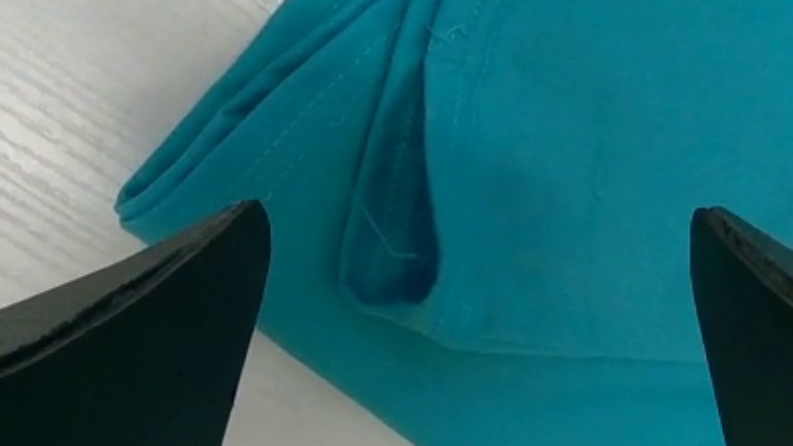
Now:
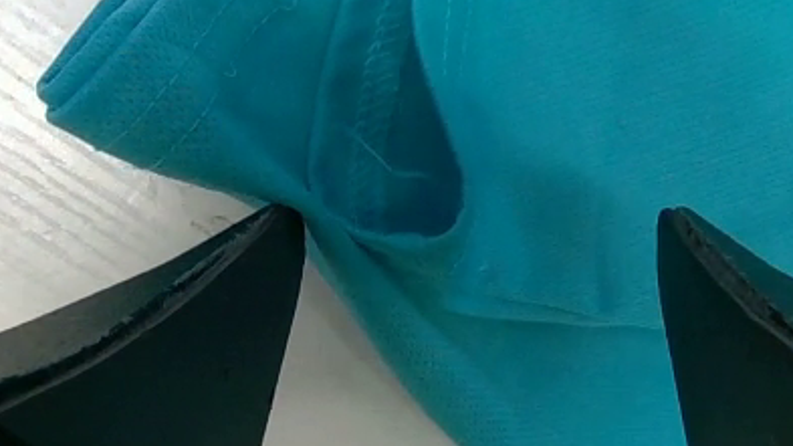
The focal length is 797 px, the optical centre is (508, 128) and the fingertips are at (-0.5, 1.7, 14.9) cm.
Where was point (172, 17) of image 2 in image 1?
[245, 136]
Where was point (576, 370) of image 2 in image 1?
[565, 400]
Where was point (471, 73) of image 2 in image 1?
[474, 164]
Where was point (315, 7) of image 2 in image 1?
[356, 120]
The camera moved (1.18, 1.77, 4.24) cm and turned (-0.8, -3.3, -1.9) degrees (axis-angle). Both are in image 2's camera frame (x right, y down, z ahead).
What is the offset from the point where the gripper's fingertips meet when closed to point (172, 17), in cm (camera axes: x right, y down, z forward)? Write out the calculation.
Same point in image 1: (245, 136)
Lens distortion: small
Without the rotation = (245, 136) rotated by (0.8, 3.3, 1.9) degrees = (295, 117)
Parallax in x = 295 - 172 = 123 px
Pixels from centre = 295 - 508 = -213 px
Depth = (focal length × move right - pixels from centre × move ahead) / parallax = (797 × 1.18 - (-213) × 4.24) / 123 = (940.46 - (-903.12)) / 123 = 1843.58 / 123 = 15.0 cm
Right of the camera = (x - centre x) × depth / focal length = (172 - 508) × 15.0 / 797 = -6.3 cm
Down from the camera = (y - centre y) × depth / focal length = (17 - 128) × 15.0 / 797 = -2.1 cm
Offset = (right, down, depth) - fingertips = (-6.3, -2.1, 15.0) - (-0.5, 1.7, 14.9) = (-5.8, -3.8, 0.1) cm
If I closed now, would that point be between the fingertips? no
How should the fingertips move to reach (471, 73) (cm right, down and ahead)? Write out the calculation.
Same point in image 1: (474, 164)
Lens distortion: small
Without the rotation = (474, 164) rotated by (0.8, 3.3, 1.9) degrees = (519, 152)
Parallax in y = 152 - 73 = 79 px
Pixels from centre = 152 - 128 = 24 px
Depth = (focal length × move down - pixels from centre × move ahead) / parallax = (797 × 1.77 - 24 × 4.24) / 79 = (1410.69 - 101.76) / 79 = 1308.93 / 79 = 16.6 cm
Right of the camera = (x - centre x) × depth / focal length = (471 - 508) × 16.6 / 797 = -0.8 cm
Down from the camera = (y - centre y) × depth / focal length = (73 - 128) × 16.6 / 797 = -1.1 cm
Offset = (right, down, depth) - fingertips = (-0.8, -1.1, 16.6) - (-0.5, 1.7, 14.9) = (-0.3, -2.8, 1.7) cm
If I closed now, would that point be between the fingertips? no
